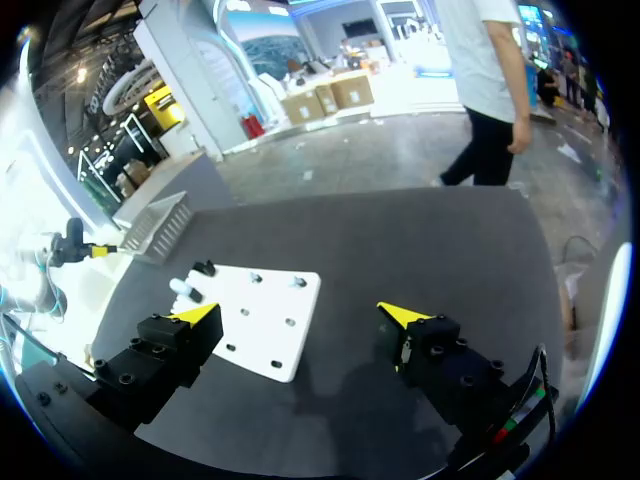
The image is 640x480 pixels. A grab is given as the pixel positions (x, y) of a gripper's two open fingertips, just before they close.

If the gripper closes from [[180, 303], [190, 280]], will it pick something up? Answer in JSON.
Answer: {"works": true}

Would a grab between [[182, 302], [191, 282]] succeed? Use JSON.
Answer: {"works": true}

